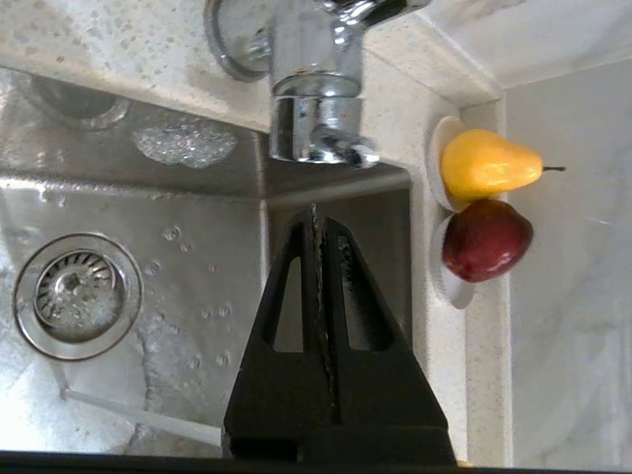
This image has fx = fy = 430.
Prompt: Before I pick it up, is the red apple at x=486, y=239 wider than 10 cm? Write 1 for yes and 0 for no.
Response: 0

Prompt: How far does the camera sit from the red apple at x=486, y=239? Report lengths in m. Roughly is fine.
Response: approximately 0.43 m

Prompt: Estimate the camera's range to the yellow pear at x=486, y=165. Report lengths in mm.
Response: approximately 451 mm

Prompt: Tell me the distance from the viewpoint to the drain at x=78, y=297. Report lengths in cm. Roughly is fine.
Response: approximately 41 cm

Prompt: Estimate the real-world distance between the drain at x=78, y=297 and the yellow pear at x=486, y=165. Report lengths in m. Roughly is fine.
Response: approximately 0.44 m

